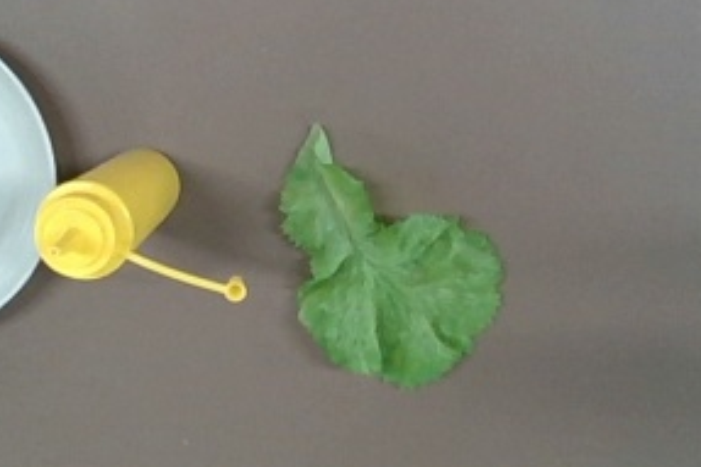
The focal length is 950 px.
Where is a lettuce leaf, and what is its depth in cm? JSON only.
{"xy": [401, 297], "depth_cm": 57.3}
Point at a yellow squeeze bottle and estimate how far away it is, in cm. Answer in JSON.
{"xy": [96, 218], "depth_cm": 43.7}
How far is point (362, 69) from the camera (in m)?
0.568
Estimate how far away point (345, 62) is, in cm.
56.8
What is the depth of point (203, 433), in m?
0.606
